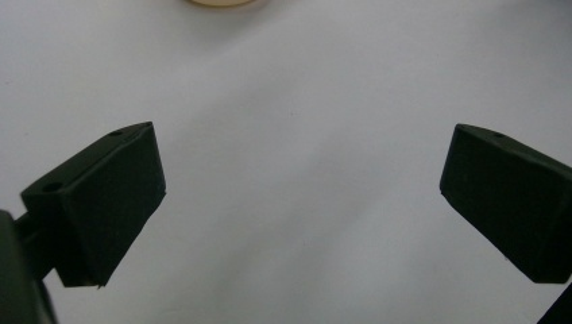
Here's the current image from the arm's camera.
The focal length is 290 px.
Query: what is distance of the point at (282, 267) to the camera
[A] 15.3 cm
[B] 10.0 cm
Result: A
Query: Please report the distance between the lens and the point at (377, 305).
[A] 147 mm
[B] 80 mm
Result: A
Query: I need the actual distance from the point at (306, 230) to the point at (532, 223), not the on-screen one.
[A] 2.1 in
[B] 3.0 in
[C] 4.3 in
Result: C
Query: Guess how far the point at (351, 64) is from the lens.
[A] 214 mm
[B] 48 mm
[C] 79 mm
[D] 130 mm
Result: A
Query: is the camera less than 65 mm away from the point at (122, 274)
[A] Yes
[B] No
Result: B
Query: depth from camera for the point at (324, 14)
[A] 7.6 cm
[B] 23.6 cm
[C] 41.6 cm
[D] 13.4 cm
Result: B
